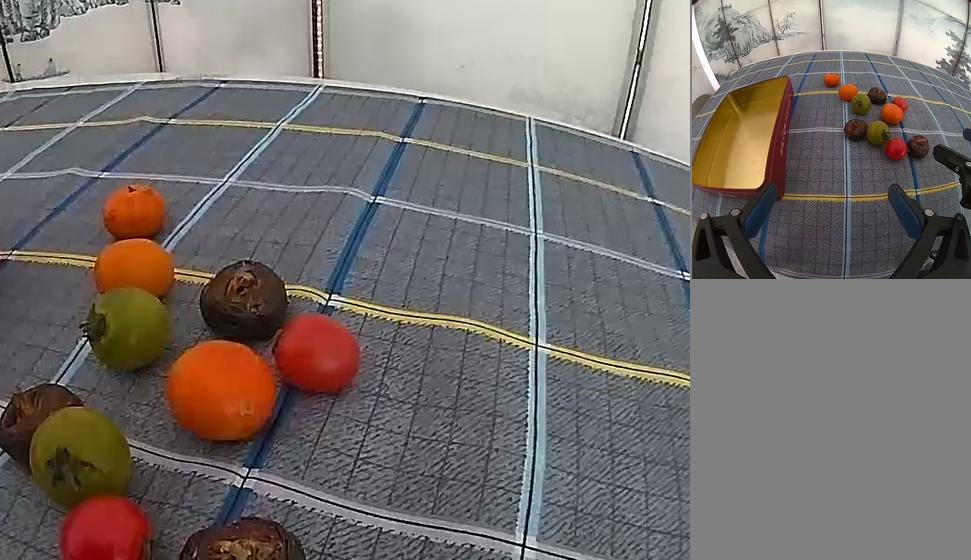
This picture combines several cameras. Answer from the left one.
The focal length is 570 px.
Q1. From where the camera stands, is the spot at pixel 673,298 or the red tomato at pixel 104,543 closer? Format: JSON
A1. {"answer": "red tomato at pixel 104,543"}

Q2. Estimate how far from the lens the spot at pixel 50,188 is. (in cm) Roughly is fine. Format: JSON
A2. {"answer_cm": 39}

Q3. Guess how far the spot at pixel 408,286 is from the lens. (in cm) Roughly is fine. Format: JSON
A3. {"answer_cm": 29}

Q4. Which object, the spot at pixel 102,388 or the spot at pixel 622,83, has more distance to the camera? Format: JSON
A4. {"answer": "spot at pixel 622,83"}

